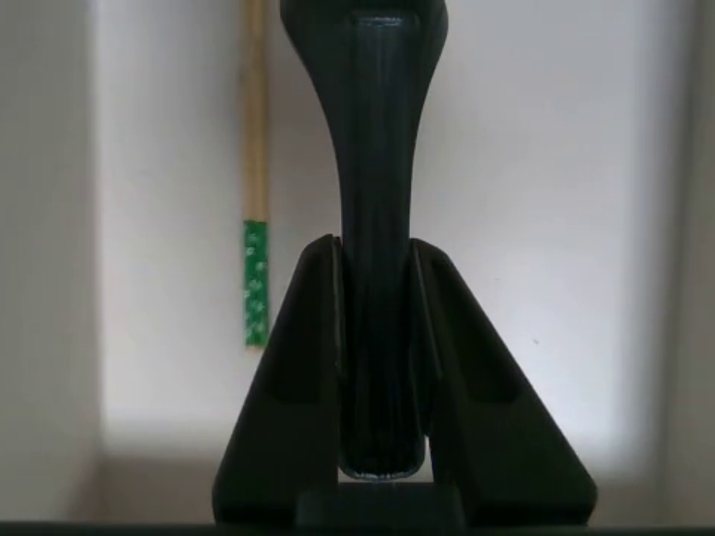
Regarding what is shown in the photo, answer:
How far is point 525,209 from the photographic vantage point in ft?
0.92

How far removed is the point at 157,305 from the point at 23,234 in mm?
83

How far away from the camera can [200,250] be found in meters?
0.28

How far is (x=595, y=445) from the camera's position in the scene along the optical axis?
0.28 metres

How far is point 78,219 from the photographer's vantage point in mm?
250

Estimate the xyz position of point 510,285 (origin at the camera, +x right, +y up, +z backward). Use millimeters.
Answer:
(87, -10, -283)

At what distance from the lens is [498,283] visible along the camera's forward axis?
0.930ft

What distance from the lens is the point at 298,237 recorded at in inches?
10.62

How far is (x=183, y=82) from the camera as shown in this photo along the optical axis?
0.844 feet

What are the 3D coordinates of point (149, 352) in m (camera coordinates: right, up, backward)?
(-0.121, -0.049, -0.280)

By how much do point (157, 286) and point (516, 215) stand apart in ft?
0.69

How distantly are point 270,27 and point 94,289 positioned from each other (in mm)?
172

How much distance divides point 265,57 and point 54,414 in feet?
0.70

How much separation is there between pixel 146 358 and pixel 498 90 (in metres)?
0.25

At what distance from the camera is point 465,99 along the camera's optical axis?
0.27m

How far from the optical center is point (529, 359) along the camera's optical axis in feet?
0.94

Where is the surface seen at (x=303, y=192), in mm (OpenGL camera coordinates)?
(-30, 41, -268)
